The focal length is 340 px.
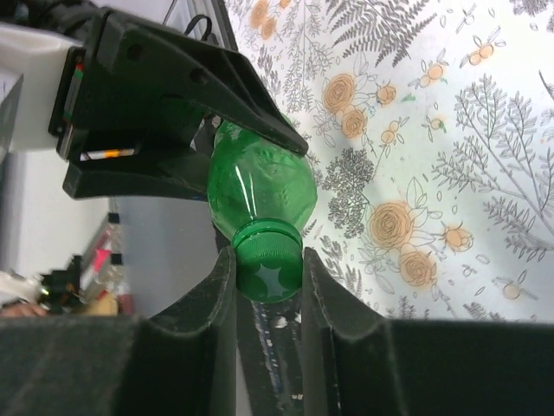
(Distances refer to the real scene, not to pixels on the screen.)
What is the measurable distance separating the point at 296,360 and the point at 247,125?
0.262 m

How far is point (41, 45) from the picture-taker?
5.86 inches

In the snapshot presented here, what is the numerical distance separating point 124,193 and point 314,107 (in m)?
0.235

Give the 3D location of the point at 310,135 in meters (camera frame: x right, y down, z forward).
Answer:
(0.036, -0.082, 0.368)

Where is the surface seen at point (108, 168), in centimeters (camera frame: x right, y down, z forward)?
(-9.3, -2.4, 18.7)

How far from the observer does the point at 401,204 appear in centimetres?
28.1

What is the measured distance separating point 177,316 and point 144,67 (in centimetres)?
12.8

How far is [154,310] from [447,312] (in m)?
0.526

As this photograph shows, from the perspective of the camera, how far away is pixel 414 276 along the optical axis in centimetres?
26.6

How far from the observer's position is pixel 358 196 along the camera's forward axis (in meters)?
0.313

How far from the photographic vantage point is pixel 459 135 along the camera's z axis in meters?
0.251

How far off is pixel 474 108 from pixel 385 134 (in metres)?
0.072

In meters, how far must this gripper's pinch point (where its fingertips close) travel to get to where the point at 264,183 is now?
0.039

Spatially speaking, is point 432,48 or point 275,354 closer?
point 432,48

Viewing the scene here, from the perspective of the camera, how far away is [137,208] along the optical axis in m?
0.744

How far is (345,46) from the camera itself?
34.3 centimetres

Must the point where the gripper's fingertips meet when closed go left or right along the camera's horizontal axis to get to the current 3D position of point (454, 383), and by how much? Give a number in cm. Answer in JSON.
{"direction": "right", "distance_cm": 1.7}

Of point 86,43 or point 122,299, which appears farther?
point 122,299

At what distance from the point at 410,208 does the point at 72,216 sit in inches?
95.78

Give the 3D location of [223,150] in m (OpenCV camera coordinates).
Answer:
(-0.032, -0.036, 0.201)

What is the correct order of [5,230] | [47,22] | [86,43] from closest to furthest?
1. [86,43]
2. [47,22]
3. [5,230]

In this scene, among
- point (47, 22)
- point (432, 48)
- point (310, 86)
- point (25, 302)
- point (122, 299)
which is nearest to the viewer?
point (47, 22)

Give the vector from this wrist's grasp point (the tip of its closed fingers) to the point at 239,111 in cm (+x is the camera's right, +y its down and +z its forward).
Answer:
(-2.0, -7.5, 3.9)

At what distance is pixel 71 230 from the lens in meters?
2.177

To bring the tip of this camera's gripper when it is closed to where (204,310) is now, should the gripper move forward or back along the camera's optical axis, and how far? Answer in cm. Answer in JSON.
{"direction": "back", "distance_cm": 6.9}

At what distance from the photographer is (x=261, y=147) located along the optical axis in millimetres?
186

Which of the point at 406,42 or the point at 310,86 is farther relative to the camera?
the point at 310,86
